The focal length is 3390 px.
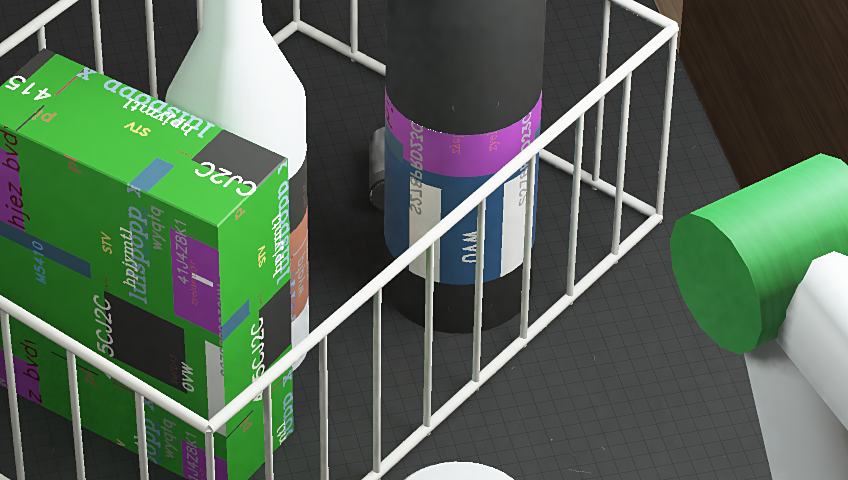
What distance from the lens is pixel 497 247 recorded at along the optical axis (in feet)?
6.330

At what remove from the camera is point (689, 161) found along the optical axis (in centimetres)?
208.1

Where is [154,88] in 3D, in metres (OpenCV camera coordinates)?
(-0.164, -0.092, 2.059)

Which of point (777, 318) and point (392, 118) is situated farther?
point (392, 118)

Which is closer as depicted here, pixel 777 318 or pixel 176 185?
pixel 777 318

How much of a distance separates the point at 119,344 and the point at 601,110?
1.146 ft

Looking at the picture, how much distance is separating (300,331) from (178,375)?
124 millimetres

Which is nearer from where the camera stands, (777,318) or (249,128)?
(777,318)

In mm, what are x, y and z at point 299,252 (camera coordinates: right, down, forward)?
(-70, 7, 1891)

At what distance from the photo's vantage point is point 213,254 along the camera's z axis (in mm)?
1745

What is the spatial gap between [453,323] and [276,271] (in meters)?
0.184

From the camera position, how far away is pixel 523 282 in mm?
1927

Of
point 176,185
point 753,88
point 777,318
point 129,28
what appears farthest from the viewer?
point 753,88

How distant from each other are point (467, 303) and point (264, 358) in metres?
0.161

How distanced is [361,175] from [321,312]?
12.1 cm

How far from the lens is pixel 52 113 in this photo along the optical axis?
179.0cm

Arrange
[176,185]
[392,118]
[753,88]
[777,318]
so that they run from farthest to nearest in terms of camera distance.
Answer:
[753,88] > [392,118] > [176,185] > [777,318]

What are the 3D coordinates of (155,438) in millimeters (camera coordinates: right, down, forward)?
(-149, 110, 1877)

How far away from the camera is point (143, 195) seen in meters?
1.749

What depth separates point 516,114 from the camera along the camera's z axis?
6.125 feet

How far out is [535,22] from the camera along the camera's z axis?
1835mm

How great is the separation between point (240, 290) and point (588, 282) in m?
0.287

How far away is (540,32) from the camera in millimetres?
1848
